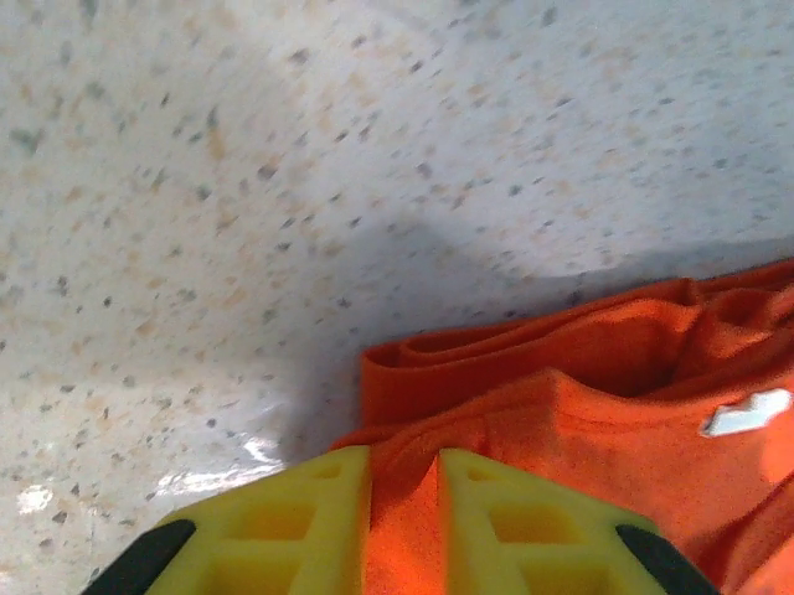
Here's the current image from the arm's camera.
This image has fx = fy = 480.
Approach-axis distance from fingertips to the t-shirt seen at column 583, row 409, please.
Options: 0.5 in | 1.1 in
1.1 in
distance left right from fingers to the t-shirt seen at column 583, row 409?
Options: left by 1.8 in | right by 1.8 in
right by 1.8 in
